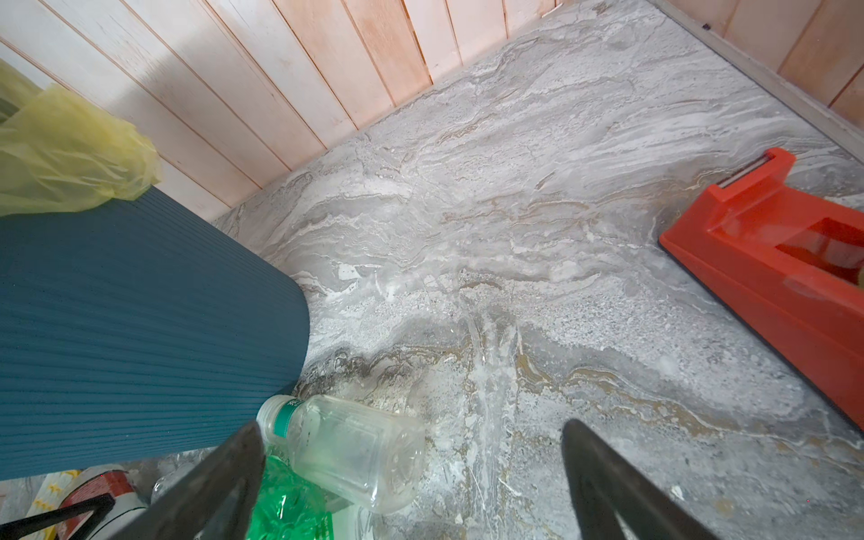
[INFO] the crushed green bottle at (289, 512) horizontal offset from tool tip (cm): left 8.2
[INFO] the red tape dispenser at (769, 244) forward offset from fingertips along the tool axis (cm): 9.5
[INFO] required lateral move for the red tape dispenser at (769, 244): right
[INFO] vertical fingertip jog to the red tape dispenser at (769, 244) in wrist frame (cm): up 2.0
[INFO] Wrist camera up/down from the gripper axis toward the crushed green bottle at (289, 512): down
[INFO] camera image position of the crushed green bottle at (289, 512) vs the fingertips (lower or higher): lower
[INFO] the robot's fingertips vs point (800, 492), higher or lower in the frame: higher
